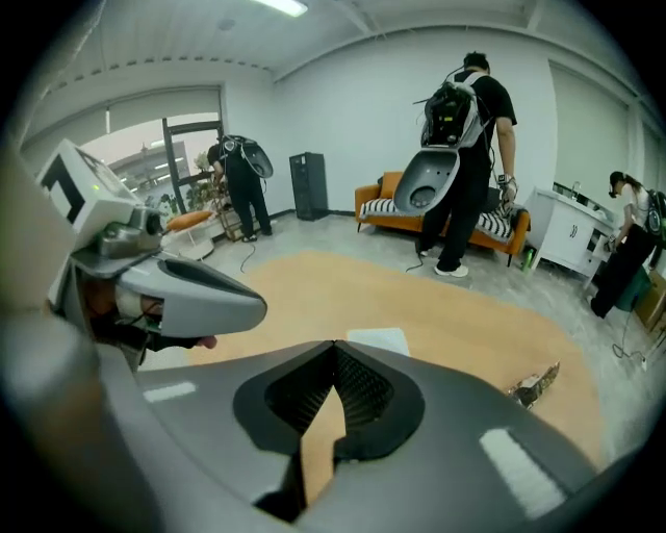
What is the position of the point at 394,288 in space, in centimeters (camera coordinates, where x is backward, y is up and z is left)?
(-35.2, -5.6, -14.1)

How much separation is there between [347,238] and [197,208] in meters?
2.488

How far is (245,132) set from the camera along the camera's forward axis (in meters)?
1.868

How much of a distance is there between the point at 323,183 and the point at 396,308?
2494 mm

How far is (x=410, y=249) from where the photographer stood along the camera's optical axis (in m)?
1.414

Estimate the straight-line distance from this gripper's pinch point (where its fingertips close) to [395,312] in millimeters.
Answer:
231

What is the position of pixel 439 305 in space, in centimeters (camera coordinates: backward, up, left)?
(-29.1, -8.6, -22.3)

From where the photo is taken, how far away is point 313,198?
7.526 feet

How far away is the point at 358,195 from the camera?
1.563m

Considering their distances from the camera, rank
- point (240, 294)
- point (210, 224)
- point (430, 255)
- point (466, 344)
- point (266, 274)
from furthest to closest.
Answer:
point (210, 224), point (430, 255), point (266, 274), point (466, 344), point (240, 294)

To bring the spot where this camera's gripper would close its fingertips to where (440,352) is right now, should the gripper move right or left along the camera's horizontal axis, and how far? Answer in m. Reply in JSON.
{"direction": "right", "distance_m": 0.181}

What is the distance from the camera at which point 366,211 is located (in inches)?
61.69

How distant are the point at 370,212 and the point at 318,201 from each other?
1159mm

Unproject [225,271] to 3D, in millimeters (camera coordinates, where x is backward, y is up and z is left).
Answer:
(-1369, -63, 1081)

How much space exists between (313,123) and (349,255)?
2.215 meters

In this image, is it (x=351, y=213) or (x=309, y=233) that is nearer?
(x=309, y=233)

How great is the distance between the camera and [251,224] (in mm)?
1862

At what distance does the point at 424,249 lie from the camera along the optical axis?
122.7 centimetres

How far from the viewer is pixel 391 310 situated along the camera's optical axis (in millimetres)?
300

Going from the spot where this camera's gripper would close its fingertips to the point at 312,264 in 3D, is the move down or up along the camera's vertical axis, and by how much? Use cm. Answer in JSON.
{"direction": "up", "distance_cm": 5.3}

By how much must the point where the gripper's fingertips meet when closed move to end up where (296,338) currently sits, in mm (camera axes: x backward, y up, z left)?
(-161, -83, 64)

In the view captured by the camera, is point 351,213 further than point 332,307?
Yes

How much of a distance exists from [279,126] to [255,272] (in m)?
3.158

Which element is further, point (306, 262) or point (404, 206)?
point (404, 206)

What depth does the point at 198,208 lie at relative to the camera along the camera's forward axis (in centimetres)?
201.9

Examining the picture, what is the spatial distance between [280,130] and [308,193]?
1490 millimetres

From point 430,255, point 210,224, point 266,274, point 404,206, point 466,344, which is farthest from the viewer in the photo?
point 210,224
